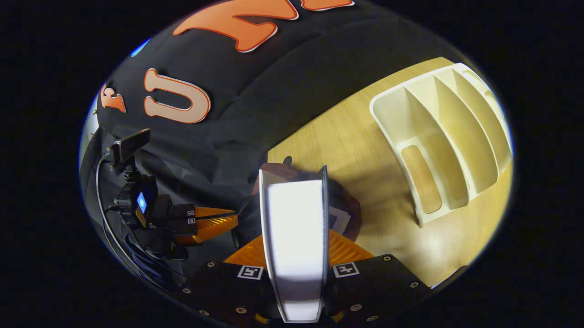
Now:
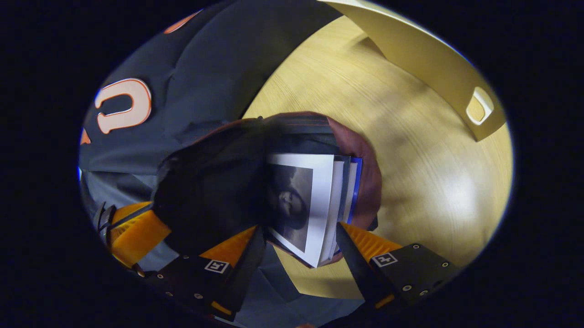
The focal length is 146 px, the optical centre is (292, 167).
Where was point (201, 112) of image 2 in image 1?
[246, 132]
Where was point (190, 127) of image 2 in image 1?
[229, 139]
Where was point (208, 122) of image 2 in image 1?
[247, 141]
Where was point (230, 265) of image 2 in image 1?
on the gripper
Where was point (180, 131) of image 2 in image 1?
[219, 140]
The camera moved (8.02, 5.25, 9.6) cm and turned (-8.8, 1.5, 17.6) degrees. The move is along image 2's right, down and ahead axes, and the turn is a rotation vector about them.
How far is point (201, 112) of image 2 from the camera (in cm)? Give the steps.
Same point in image 1: (246, 132)
Lens distortion: too large to triangulate
Depth ≈ 42.3 cm
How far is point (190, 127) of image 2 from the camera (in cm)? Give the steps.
Same point in image 1: (229, 139)
Lens distortion: too large to triangulate
Depth ≈ 45.8 cm
